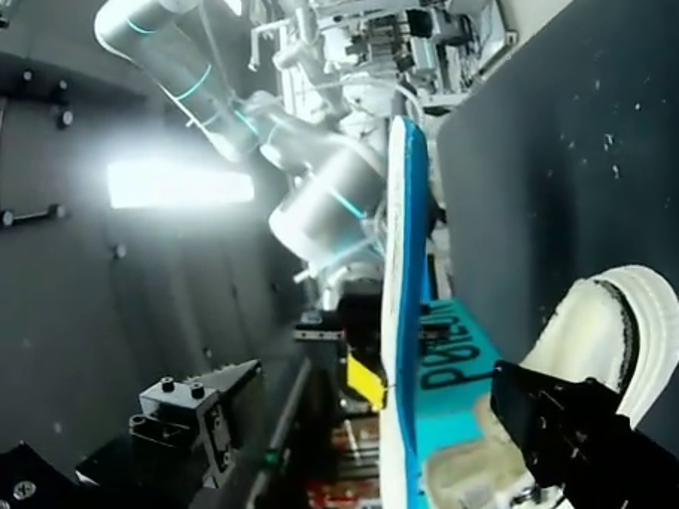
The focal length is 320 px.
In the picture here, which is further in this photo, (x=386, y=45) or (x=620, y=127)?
(x=386, y=45)

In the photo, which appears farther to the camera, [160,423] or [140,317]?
[140,317]

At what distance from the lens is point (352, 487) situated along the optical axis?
6.941ft

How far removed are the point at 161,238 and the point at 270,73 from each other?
2964 mm

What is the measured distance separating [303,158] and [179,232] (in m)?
3.27

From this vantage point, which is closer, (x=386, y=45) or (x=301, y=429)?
(x=386, y=45)

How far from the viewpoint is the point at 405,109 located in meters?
1.20

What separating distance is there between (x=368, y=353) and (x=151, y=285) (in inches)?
125.05

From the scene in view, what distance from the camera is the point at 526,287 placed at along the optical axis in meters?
0.30

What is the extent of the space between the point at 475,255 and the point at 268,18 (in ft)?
17.02

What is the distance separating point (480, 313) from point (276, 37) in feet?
16.29

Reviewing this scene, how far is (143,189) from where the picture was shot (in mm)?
1818

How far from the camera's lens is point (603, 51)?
4.23 inches

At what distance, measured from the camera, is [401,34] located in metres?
3.14

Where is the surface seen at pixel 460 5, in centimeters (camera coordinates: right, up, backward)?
(64.3, 145.5, -129.1)

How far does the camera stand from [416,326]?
0.403 feet

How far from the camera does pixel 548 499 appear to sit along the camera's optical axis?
0.336 ft

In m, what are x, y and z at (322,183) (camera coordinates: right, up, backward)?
(-0.023, 0.090, -0.396)

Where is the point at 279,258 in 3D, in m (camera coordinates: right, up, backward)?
(-1.043, -0.063, -5.380)

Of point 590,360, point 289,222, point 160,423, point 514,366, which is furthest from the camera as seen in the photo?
point 289,222

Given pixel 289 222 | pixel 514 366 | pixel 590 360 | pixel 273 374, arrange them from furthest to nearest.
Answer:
pixel 273 374 > pixel 289 222 > pixel 590 360 > pixel 514 366

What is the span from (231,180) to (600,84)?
3.41 metres

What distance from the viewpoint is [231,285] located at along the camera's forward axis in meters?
4.19
